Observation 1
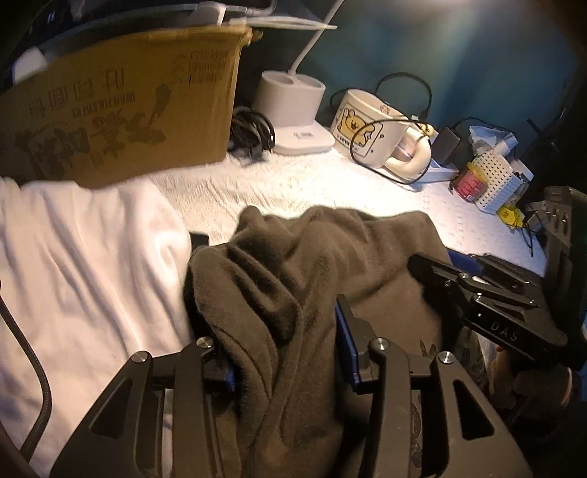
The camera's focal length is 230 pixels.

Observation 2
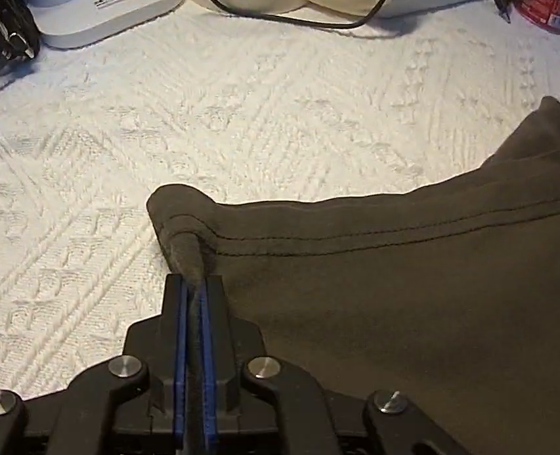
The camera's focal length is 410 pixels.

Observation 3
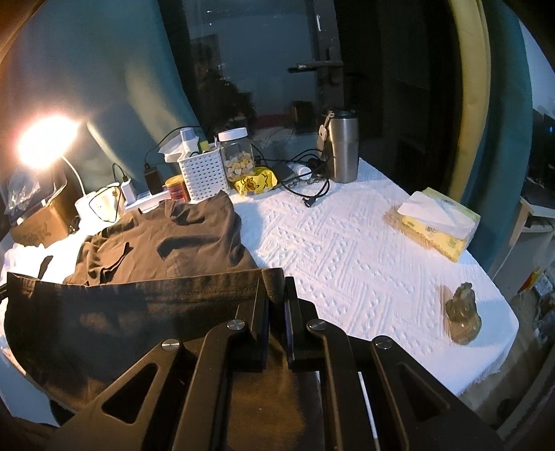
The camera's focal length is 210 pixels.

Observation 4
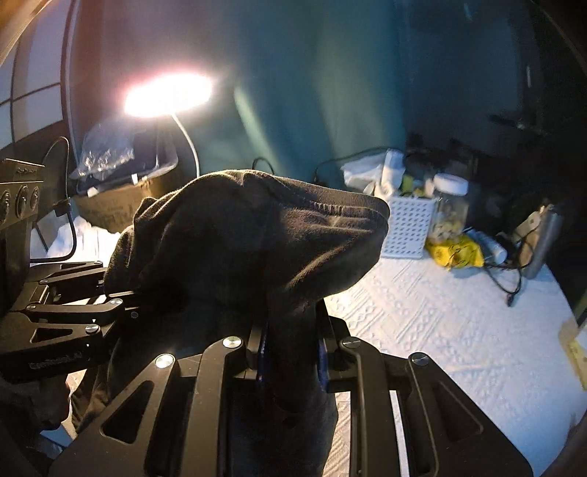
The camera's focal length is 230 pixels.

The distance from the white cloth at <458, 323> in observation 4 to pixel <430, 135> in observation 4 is 38 cm.
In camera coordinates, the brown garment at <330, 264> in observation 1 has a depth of 12 cm.
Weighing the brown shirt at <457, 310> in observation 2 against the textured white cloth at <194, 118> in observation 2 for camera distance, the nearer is the brown shirt.
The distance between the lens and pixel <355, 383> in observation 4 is 6 cm.
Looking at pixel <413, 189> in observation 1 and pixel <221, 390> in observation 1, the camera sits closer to pixel <221, 390> in observation 1.
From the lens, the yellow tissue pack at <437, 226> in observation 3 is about 24 cm away.
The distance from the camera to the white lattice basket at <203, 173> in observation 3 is 45 cm.
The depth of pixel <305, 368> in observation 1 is 9 cm.
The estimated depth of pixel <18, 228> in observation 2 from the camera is 14 cm.
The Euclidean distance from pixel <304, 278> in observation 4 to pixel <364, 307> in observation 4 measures 23 cm.
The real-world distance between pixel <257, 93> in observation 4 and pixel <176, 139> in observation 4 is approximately 23 cm.
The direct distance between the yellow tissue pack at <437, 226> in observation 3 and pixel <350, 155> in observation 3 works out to 25 cm.
